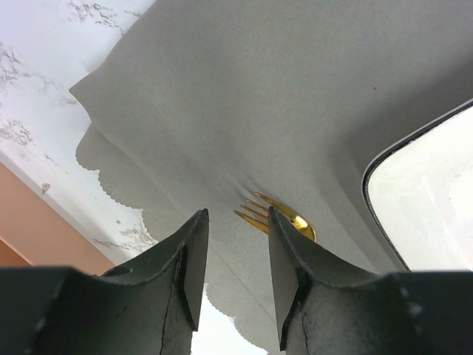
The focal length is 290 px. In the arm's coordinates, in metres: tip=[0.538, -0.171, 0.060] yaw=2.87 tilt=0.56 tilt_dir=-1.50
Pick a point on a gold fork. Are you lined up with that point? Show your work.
Gold fork: at (260, 225)
Spot straight below the gripper: (249, 191)
Error right in the image ≈ 0.008 m
Error up in the image ≈ -0.024 m
Image right, in the arm's axes = (cos(yaw), sin(yaw)) = (cos(2.87), sin(2.87)) = (-0.963, 0.268)
Image up, in the arm's axes = (-sin(yaw), cos(yaw)) = (-0.268, -0.963)
Move = error right × image right + error up × image up = 0.008 × (-0.963, 0.268) + (-0.024) × (-0.268, -0.963) = (-0.001, 0.025) m
Target = tip + move = (0.538, -0.171) + (-0.001, 0.025) = (0.537, -0.146) m
Distance to move = √((-0.001)² + 0.025²) = 0.025 m
Lined up (within 0.02 m)? 0.025 ≥ 0.02, so no
